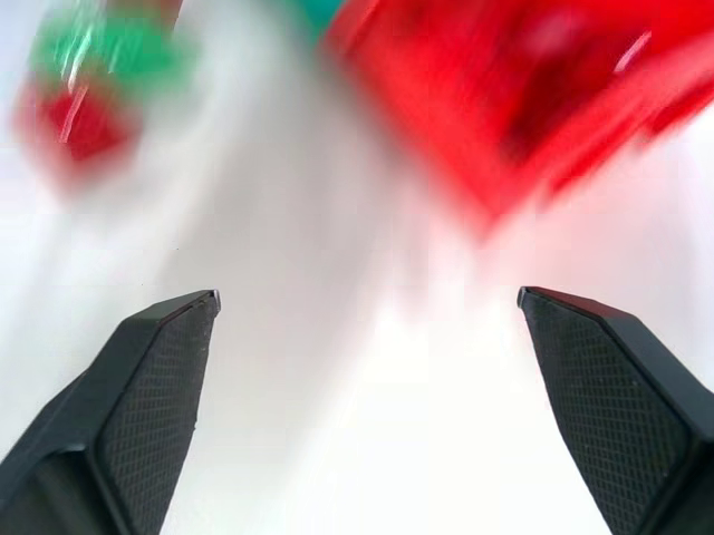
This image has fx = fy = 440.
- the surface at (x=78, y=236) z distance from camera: 17.5 centimetres
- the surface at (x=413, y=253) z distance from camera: 20.0 centimetres
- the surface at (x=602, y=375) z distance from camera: 7.2 centimetres
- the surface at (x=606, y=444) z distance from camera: 7.0 centimetres
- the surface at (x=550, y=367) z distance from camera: 9.1 centimetres
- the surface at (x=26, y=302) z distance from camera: 16.2 centimetres
